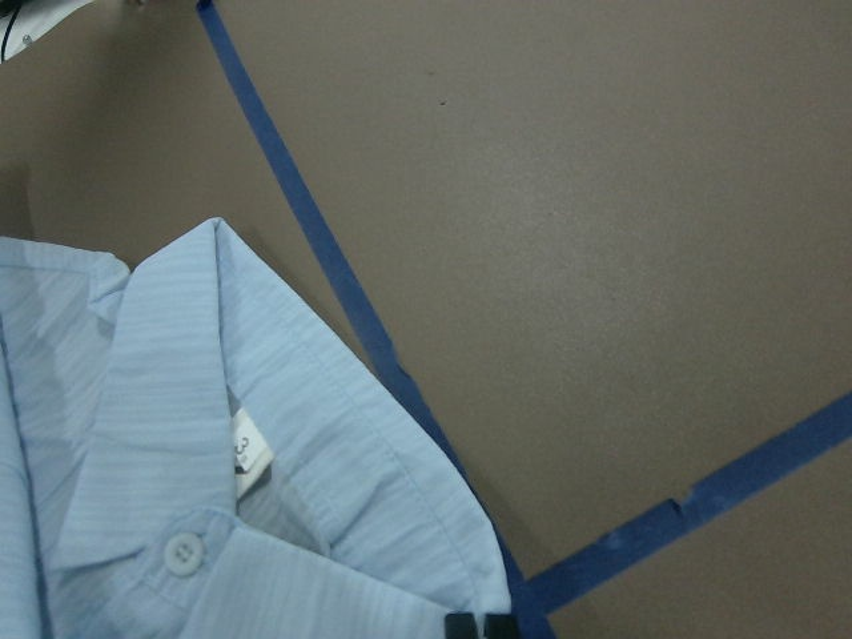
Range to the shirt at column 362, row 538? The shirt at column 362, row 538 has a depth from the camera of 185 millimetres.
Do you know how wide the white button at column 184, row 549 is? For the white button at column 184, row 549, the width is 13 millimetres.
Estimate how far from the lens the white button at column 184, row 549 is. Looking through the camera, the white button at column 184, row 549 is about 192 millimetres away.
